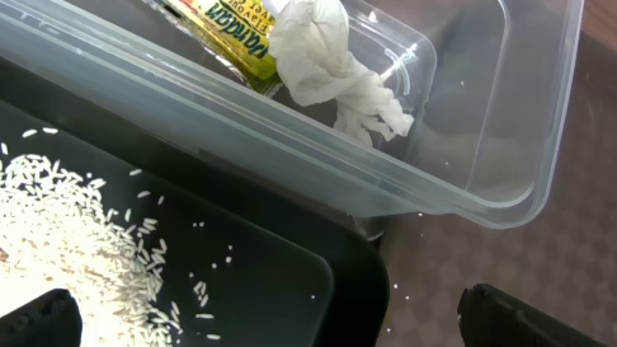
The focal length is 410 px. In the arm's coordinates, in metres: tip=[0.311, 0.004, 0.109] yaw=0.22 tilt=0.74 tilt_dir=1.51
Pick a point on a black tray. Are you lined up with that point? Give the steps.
Black tray: at (298, 291)
Spot straight below the gripper: (204, 287)
Error right in the picture ≈ 0.049 m
Error up in the picture ≈ -0.003 m
Picture right, in the arm's axes = (cos(yaw), sin(yaw)) = (cos(0.22), sin(0.22)) = (0.976, 0.218)
Picture up, in the arm's axes = (-sin(yaw), cos(yaw)) = (-0.218, 0.976)
Move = error right × picture right + error up × picture up = 0.049 × (0.976, 0.218) + (-0.003) × (-0.218, 0.976) = (0.048, 0.008) m
Goal = tip + move = (0.311, 0.004) + (0.048, 0.008) = (0.359, 0.012) m
Length of the move = √(0.048² + 0.008²) = 0.049 m
Lined up (within 0.02 m)? 0.049 ≥ 0.02, so no
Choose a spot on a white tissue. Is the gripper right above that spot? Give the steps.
White tissue: at (321, 73)
Spot straight below the gripper: (204, 287)
Error right in the picture ≈ 0.043 m
Error up in the picture ≈ 0.098 m
Picture right, in the arm's axes = (cos(yaw), sin(yaw)) = (cos(0.22), sin(0.22)) = (0.976, 0.218)
Picture up, in the arm's axes = (-sin(yaw), cos(yaw)) = (-0.218, 0.976)
Move = error right × picture right + error up × picture up = 0.043 × (0.976, 0.218) + 0.098 × (-0.218, 0.976) = (0.021, 0.105) m
Goal = tip + move = (0.311, 0.004) + (0.021, 0.105) = (0.332, 0.109) m
Length of the move = √(0.021² + 0.105²) = 0.107 m
Lined up (within 0.02 m)? 0.107 ≥ 0.02, so no
